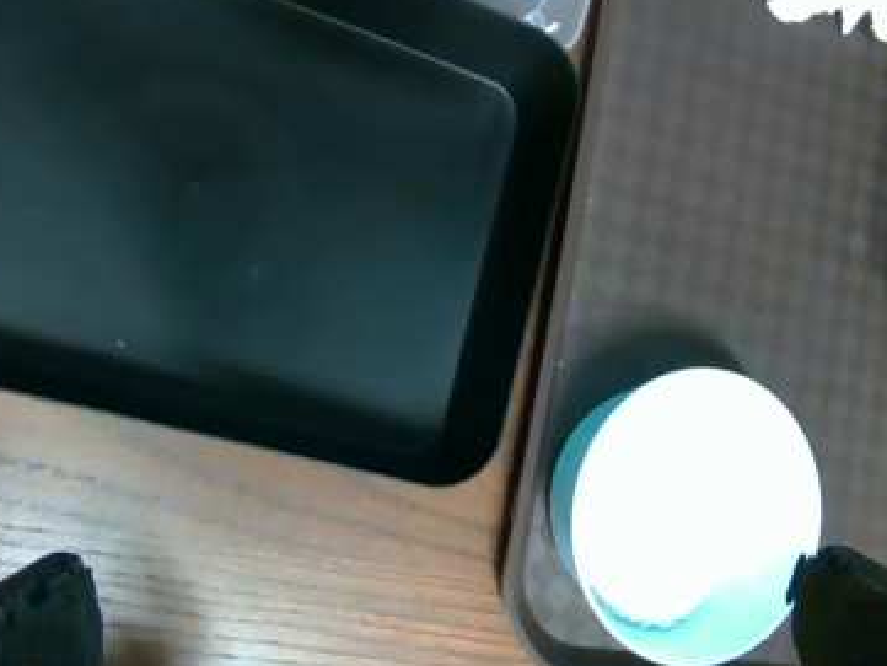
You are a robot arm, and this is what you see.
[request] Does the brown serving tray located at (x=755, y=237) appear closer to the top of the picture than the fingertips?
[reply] yes
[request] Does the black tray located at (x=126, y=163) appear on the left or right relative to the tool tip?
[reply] left
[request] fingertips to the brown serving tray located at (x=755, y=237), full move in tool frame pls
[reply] right: 156 mm, then down: 69 mm, then forward: 301 mm
